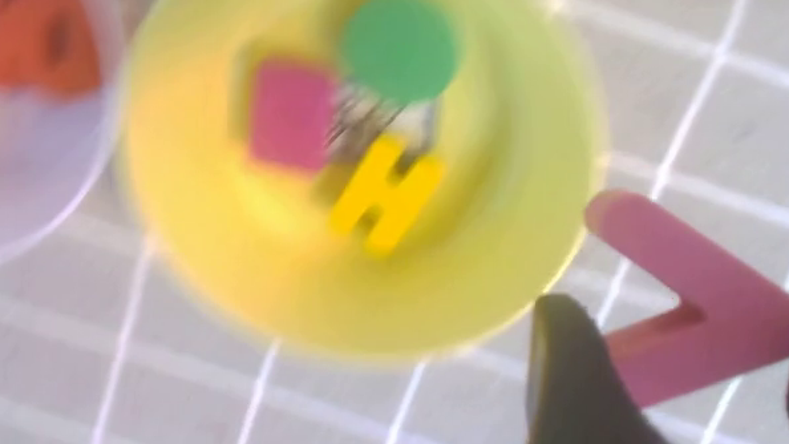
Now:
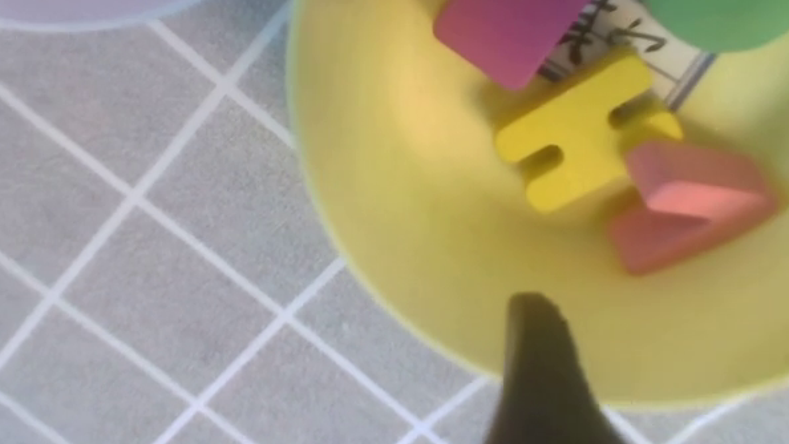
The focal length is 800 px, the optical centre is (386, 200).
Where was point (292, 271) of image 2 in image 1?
[249, 356]
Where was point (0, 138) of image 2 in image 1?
[17, 348]
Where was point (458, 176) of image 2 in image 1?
[320, 242]
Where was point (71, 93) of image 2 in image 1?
[50, 297]
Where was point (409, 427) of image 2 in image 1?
[383, 434]
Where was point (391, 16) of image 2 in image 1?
[223, 161]
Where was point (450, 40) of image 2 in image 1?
[263, 161]
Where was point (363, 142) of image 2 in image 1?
[234, 250]
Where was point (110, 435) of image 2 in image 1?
out of view
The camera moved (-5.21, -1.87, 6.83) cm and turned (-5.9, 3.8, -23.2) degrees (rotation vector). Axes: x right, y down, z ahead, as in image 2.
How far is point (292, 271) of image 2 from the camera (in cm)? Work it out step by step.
In image 1: (249, 356)
Lens distortion: small
With the camera's turn undone = (249, 356) rotated by (5.9, -3.8, 23.2) degrees = (162, 199)
Parallax in x = 162 - 292 = -130 px
Pixels from centre = 162 - 386 = -224 px
Depth = (focal length * move right - pixels from centre * move ahead) / parallax = (800 * (-5.21) - (-224) * 6.83) / (-130) = (-4168 - (-1529.92)) / (-130) = -2638.08 / (-130) = 20.3 cm
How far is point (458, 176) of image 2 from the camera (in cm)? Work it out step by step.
In image 1: (320, 242)
Lens distortion: small
With the camera's turn undone = (320, 242) rotated by (5.9, -3.8, 23.2) degrees = (273, 121)
Parallax in x = 273 - 458 = -185 px
Pixels from centre = 273 - 386 = -113 px
Depth = (focal length * move right - pixels from centre * move ahead) / parallax = (800 * (-5.21) - (-113) * 6.83) / (-185) = (-4168 - (-771.79)) / (-185) = -3396.21 / (-185) = 18.4 cm
